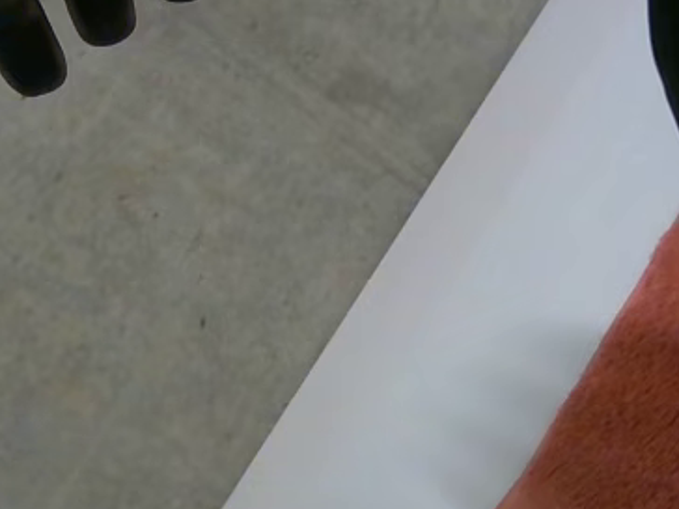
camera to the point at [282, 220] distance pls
I'd say 24.5 in.

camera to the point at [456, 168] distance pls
I'd say 24.1 in.

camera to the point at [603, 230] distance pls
I'd say 14.0 in.

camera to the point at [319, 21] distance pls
I'd say 24.5 in.

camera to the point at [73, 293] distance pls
I'd say 22.8 in.

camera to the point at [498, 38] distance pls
I'd say 26.2 in.

